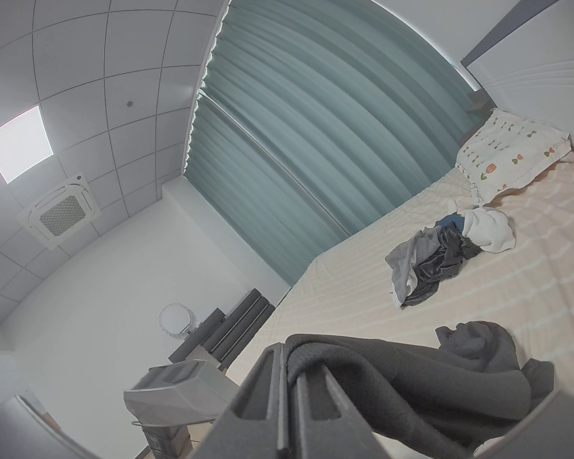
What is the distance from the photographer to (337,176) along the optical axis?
186.4 cm

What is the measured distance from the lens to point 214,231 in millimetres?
3165

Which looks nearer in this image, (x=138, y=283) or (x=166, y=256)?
(x=138, y=283)

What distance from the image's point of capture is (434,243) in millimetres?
536

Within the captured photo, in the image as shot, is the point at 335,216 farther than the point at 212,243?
No

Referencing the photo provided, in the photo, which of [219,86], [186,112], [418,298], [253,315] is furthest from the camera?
[253,315]

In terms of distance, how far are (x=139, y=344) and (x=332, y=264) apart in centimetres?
296.6

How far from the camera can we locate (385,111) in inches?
52.33

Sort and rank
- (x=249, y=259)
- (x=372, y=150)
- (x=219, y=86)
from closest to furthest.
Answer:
(x=372, y=150) → (x=219, y=86) → (x=249, y=259)

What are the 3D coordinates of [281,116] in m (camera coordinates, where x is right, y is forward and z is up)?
(-0.050, 1.820, 1.128)

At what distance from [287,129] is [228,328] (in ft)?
8.809

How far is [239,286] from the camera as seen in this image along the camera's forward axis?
3.259 meters

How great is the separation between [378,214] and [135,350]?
3.658 meters

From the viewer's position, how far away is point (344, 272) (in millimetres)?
1205

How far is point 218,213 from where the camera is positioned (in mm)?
3340

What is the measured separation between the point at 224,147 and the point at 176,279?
2.174 metres

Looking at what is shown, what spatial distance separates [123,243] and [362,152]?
368.3cm

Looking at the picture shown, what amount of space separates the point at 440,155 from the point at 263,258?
285.5cm

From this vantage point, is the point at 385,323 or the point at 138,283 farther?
the point at 138,283

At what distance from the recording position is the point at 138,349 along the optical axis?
6.925 ft

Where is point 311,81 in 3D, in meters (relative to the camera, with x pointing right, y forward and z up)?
(0.216, 1.483, 1.296)

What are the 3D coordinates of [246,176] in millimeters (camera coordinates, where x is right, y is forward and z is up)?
(-530, 2517, 697)

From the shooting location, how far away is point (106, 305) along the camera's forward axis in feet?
7.064
